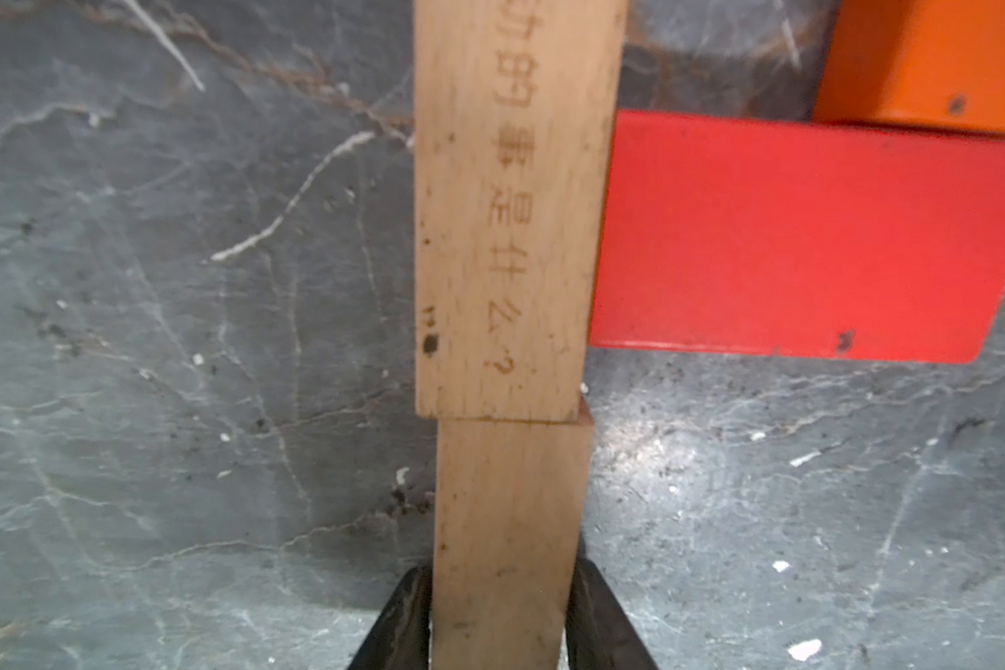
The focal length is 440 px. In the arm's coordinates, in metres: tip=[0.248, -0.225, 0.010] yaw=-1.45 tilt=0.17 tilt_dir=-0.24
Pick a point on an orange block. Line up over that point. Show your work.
Orange block: pixel (987, 51)
Where the gripper would land: (499, 596)
Gap right in the image ≈ 0.059 m
Gap up in the image ≈ 0.093 m
Image right, in the arm's axes = (cos(yaw), sin(yaw)) = (cos(-1.45), sin(-1.45)) = (0.121, -0.993)
Image up, in the arm's axes = (-sin(yaw), cos(yaw)) = (0.993, 0.121)
Move = gap right × image right + gap up × image up = 0.059 × (0.121, -0.993) + 0.093 × (0.993, 0.121) = (0.099, -0.047) m
Target = tip + move = (0.248, -0.225) + (0.099, -0.047) = (0.347, -0.272) m
Distance to move = √(0.099² + (-0.047)²) = 0.110 m
Lined up before the move (within 0.02 m)? 0.110 ≥ 0.02, so no
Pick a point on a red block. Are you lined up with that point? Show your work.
Red block: pixel (790, 240)
Where the gripper would land: (499, 596)
Gap right in the image ≈ 0.039 m
Gap up in the image ≈ 0.072 m
Image right, in the arm's axes = (cos(yaw), sin(yaw)) = (cos(-1.45), sin(-1.45)) = (0.121, -0.993)
Image up, in the arm's axes = (-sin(yaw), cos(yaw)) = (0.993, 0.121)
Move = gap right × image right + gap up × image up = 0.039 × (0.121, -0.993) + 0.072 × (0.993, 0.121) = (0.076, -0.030) m
Target = tip + move = (0.248, -0.225) + (0.076, -0.030) = (0.324, -0.255) m
Distance to move = √(0.076² + (-0.030)²) = 0.082 m
Lined up (within 0.02 m)? 0.082 ≥ 0.02, so no
